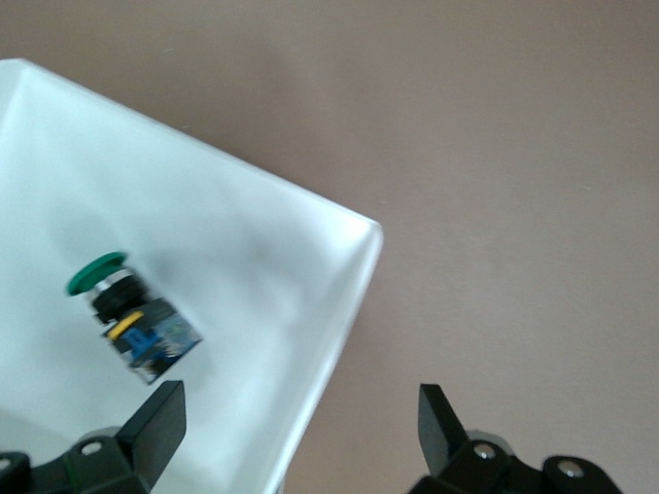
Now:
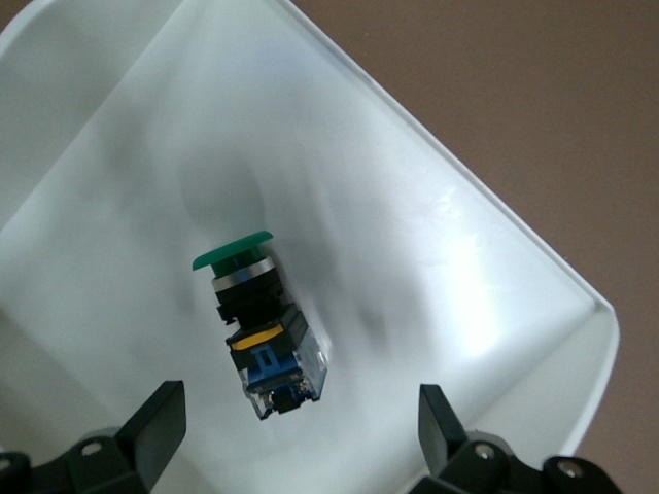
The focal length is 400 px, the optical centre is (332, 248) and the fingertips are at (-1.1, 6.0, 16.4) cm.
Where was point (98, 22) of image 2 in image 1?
out of view
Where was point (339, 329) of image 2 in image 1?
[202, 306]
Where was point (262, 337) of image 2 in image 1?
[126, 323]
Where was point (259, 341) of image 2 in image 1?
[125, 327]
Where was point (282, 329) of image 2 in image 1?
[142, 314]
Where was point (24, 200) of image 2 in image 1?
out of view
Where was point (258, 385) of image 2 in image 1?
[138, 360]
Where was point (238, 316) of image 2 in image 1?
[115, 317]
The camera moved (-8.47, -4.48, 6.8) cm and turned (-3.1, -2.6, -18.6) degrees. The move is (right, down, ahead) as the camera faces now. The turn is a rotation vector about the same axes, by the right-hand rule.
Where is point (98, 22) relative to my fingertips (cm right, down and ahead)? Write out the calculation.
In image 1: out of view, so can't triangulate
Estimated depth ≈ 16.1 cm
Right of the camera ≈ -9.5 cm
Down from the camera ≈ -9.3 cm
Offset = (right, down, depth) − fingertips = (-9.5, -9.3, 16.1) − (-1.1, 6.0, 16.4) = (-8.4, -15.3, -0.3) cm
Between the fingers? no
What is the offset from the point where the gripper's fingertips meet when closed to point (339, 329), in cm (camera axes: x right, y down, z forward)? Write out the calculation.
In image 1: (202, 306)
Lens distortion: small
With the camera's turn undone = (202, 306) rotated by (3.1, 2.6, 18.6) degrees = (214, 243)
Disparity in x = 214 − 339 = -125 px
Pixels from centre = 214 − 332 = -118 px
Depth = (focal length × move right − pixels from centre × move ahead) ÷ disparity = (400 × (-8.47) − (-118) × 6.8) ÷ (-125) = (-3388 − (-802.4)) ÷ (-125) = -2585.6 ÷ (-125) = 20.7 cm
Right of the camera = (x − centre x) × depth ÷ focal length = (339 − 332) × 20.7 ÷ 400 = 0.4 cm
Down from the camera = (y − centre y) × depth ÷ focal length = (329 − 248) × 20.7 ÷ 400 = 4.2 cm
Offset = (right, down, depth) − fingertips = (0.4, 4.2, 20.7) − (-1.1, 6.0, 16.4) = (1.5, -1.8, 4.3) cm
Between the fingers? no
